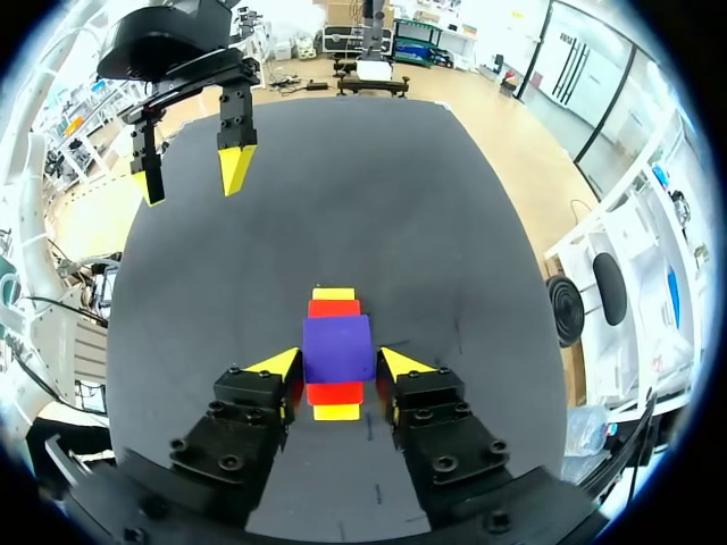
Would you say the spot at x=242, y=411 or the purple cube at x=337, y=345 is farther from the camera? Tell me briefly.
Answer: The more distant is the purple cube at x=337, y=345.
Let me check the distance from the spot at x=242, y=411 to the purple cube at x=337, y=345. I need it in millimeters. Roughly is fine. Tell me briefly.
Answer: 47 millimeters or so.
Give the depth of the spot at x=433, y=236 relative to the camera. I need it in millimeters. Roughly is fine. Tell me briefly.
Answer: Roughly 302 millimeters.
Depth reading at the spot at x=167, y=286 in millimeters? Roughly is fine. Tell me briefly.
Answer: It's 257 millimeters away.
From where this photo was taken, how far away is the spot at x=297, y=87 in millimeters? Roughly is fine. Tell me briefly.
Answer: 2042 millimeters, roughly.
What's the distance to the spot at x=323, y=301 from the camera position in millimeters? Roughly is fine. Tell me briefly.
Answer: The spot at x=323, y=301 sits about 141 millimeters away.
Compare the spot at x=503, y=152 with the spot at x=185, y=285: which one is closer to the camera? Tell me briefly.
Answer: Pretty sure it's the spot at x=185, y=285.
